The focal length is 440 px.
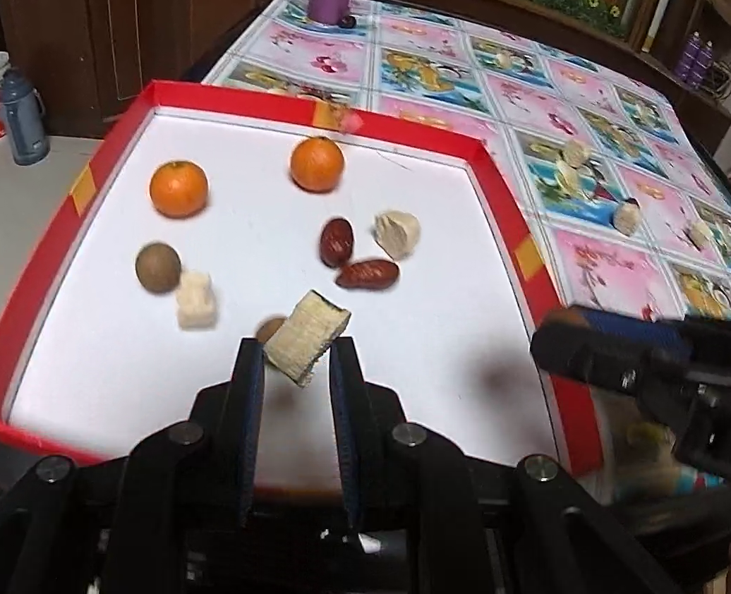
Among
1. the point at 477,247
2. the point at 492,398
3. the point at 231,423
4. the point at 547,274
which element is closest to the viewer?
the point at 231,423

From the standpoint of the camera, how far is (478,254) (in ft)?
0.889

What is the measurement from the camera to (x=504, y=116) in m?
0.430

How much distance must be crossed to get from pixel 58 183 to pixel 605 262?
60.82 inches

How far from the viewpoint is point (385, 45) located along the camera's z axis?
49.3 centimetres

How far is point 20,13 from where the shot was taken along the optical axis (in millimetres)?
883

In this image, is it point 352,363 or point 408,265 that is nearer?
point 352,363

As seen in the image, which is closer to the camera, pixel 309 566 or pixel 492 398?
pixel 309 566

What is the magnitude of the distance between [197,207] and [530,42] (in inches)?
27.15

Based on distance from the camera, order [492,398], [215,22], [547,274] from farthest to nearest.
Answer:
[215,22] → [547,274] → [492,398]

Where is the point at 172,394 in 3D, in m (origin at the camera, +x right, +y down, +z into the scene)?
(-0.078, 0.042, 0.164)

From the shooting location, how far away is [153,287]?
0.178 metres

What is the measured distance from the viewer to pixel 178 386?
166 millimetres

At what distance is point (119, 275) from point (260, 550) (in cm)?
14.3

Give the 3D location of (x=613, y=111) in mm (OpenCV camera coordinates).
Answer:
(413, -275, 570)

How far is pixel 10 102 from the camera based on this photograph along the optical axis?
3.242ft

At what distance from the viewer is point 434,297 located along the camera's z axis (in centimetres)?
23.5

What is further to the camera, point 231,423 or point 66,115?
point 66,115

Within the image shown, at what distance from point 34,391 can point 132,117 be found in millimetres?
186

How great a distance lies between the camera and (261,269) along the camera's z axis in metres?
0.214

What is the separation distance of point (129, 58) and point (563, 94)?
4.622ft

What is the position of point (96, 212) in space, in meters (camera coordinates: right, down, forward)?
(-0.149, -0.045, 0.205)

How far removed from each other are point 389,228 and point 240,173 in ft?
0.335
